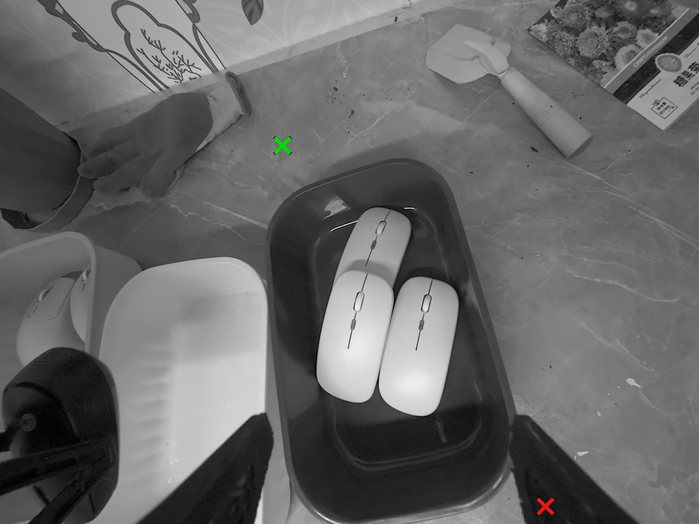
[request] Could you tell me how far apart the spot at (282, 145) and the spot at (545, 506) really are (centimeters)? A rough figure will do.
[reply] 38
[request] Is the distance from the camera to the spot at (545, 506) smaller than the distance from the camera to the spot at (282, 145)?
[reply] yes
